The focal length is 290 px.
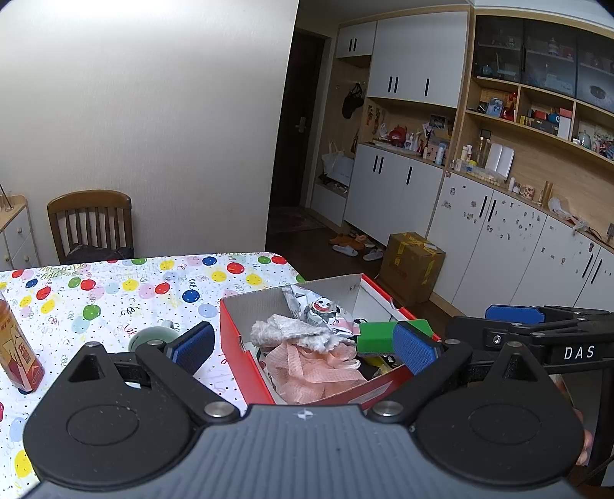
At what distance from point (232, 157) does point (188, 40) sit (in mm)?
608

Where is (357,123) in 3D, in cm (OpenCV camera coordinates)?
(55.4, -138.3, 273.4)

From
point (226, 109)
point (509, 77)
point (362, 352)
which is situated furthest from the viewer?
point (509, 77)

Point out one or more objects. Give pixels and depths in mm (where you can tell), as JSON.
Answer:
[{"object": "red cardboard box", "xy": [246, 338]}, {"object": "drink bottle", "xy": [17, 349]}, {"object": "green sponge", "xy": [376, 336], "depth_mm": 364}, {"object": "wooden chair", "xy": [90, 223], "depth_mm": 1020}, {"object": "grey-white cloth", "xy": [288, 330], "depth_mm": 342}, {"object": "cartoon-print pouch", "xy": [319, 307], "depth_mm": 411}]

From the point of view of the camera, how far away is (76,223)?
980 millimetres

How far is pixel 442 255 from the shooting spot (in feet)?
5.828

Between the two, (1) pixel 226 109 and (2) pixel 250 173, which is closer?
(1) pixel 226 109

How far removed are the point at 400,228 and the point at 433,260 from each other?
1.576 feet

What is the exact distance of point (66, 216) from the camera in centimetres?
93.2

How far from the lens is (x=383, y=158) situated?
7.214ft

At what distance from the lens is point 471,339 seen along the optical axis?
0.456 feet

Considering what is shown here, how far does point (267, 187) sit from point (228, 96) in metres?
0.503

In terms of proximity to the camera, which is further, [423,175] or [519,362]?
[423,175]

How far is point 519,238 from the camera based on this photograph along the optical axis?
1334 millimetres

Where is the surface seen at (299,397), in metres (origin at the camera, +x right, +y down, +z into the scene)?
(-0.005, 0.154, 0.290)

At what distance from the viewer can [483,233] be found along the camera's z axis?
154.9cm

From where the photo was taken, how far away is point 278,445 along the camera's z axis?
47 mm

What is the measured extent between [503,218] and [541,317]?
1.620 m
